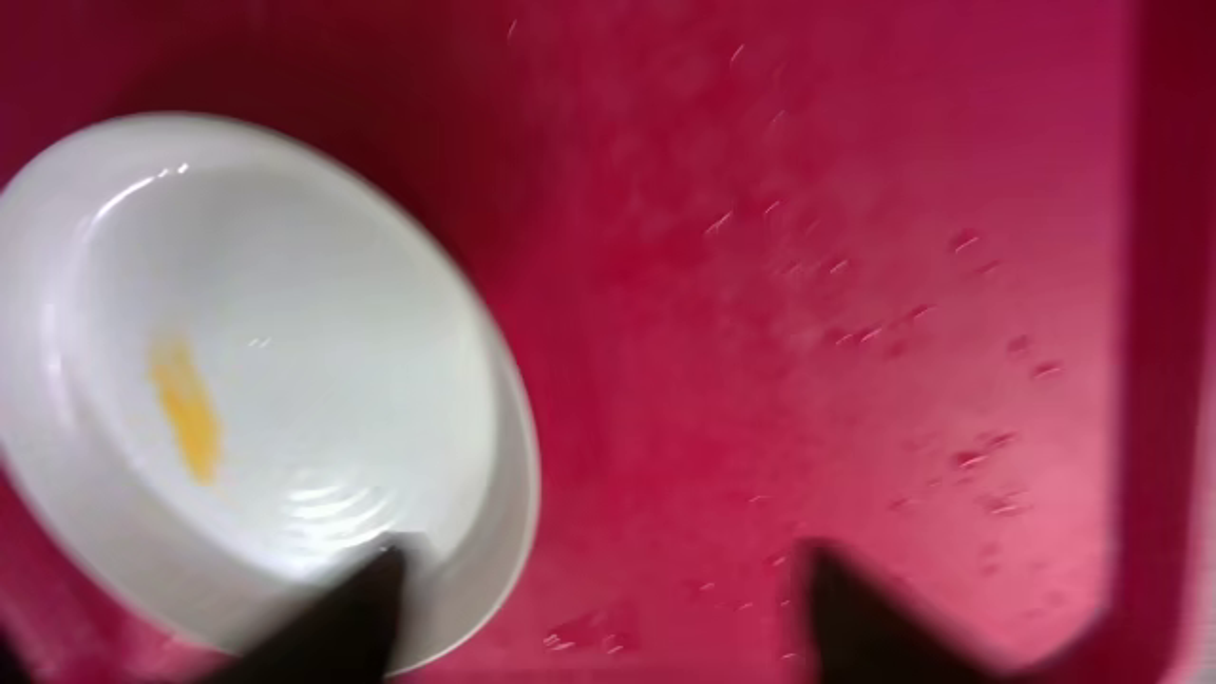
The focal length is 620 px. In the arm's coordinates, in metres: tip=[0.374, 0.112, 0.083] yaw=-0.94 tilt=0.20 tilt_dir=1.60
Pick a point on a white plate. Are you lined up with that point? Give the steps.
White plate: at (192, 236)
Spot straight below the gripper: (654, 366)
Gap right in the image ≈ -0.141 m
Gap up in the image ≈ 0.035 m
Image right, in the arm's axes = (cos(yaw), sin(yaw)) = (cos(-0.94), sin(-0.94)) = (0.590, -0.808)
Image up, in the arm's axes = (-sin(yaw), cos(yaw)) = (0.808, 0.590)
Move = gap right × image right + gap up × image up = -0.141 × (0.590, -0.808) + 0.035 × (0.808, 0.590) = (-0.055, 0.135) m
Goal = tip + move = (0.374, 0.112) + (-0.055, 0.135) = (0.319, 0.247) m
Distance to move = √((-0.055)² + 0.135²) = 0.146 m
Lined up (within 0.02 m)? 0.146 ≥ 0.02, so no
